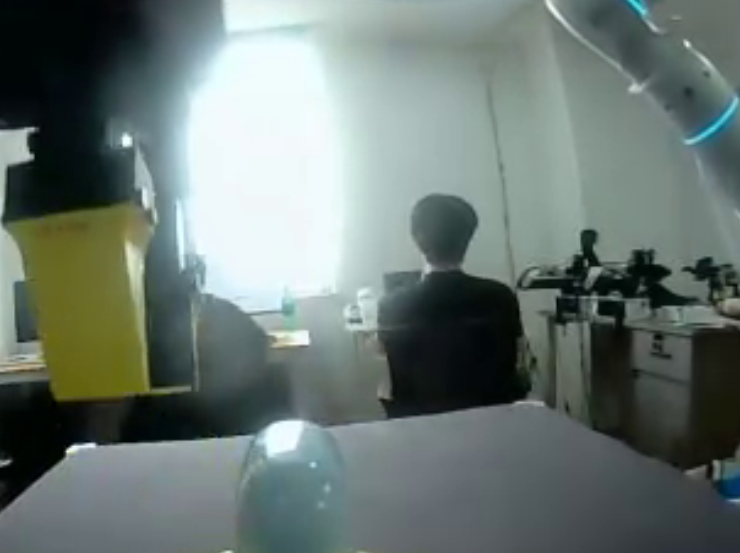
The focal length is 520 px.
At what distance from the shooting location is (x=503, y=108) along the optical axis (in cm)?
300.6

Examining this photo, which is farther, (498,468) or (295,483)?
(498,468)

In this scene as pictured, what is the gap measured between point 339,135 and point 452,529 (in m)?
2.740

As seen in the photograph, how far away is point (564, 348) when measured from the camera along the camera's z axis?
2.379 meters

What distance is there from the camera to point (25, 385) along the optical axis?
2.212 meters

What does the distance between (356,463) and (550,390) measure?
2261 mm

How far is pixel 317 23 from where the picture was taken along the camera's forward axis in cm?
285.3

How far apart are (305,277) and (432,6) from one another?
179.5 centimetres

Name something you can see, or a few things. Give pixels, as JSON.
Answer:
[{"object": "case", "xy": [292, 551]}]

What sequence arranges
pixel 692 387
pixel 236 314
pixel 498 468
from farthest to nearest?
pixel 236 314, pixel 692 387, pixel 498 468

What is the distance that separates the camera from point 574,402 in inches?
90.09

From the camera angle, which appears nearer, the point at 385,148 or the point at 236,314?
the point at 236,314

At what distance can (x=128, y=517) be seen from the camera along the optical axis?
40.0 centimetres

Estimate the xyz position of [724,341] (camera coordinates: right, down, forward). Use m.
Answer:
(1.206, 0.154, 1.436)

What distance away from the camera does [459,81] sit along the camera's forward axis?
2.995m

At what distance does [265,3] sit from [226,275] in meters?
1.587

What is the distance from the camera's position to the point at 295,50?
9.419 ft

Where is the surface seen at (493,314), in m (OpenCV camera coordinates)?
(0.417, 0.118, 1.700)
